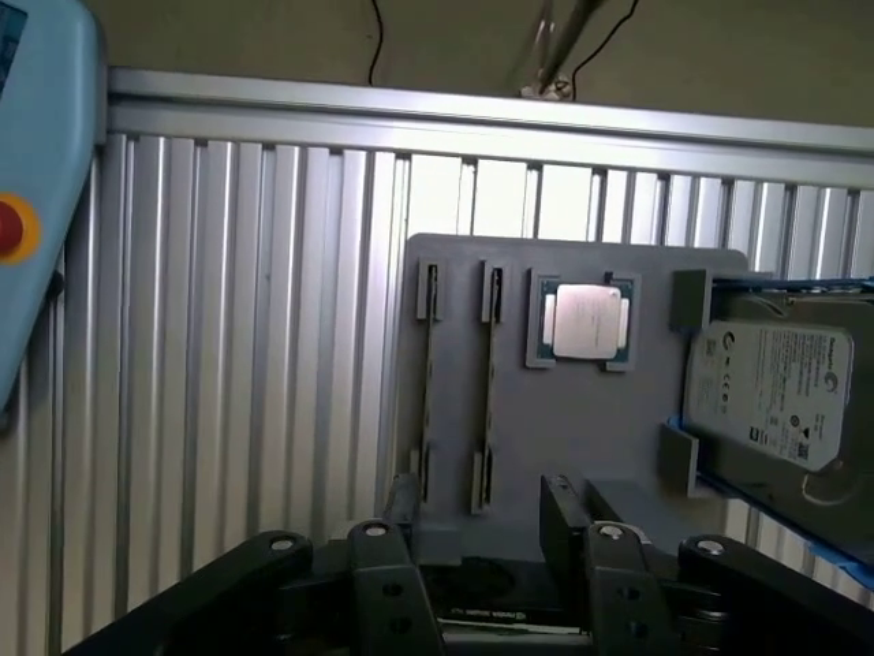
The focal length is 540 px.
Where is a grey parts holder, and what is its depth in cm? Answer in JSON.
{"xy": [496, 420], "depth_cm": 32.4}
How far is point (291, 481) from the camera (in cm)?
33.1
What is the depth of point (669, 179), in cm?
32.8
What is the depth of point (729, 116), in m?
0.324
